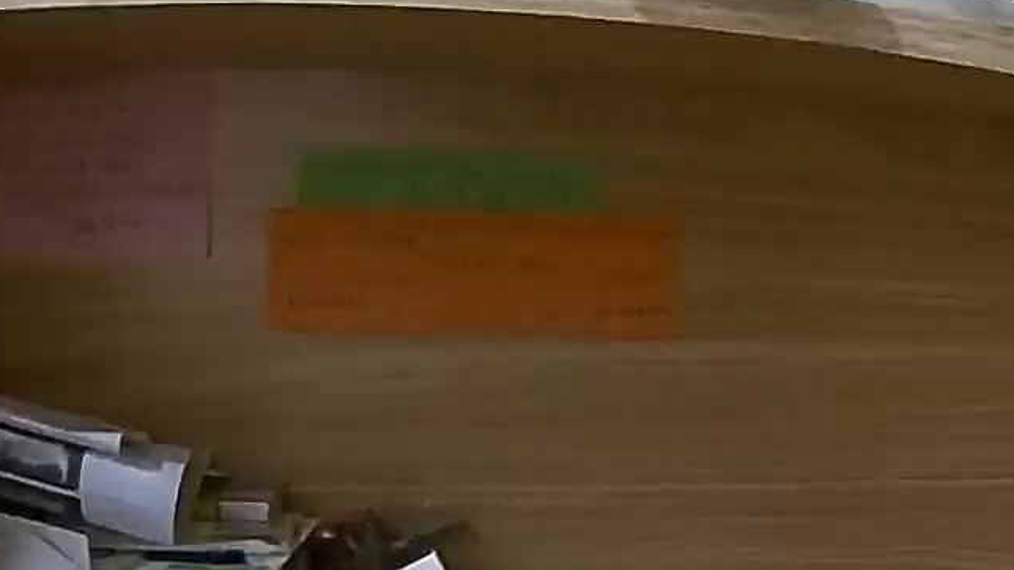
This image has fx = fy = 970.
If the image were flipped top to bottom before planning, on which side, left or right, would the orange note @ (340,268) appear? left
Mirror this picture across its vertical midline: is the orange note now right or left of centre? right
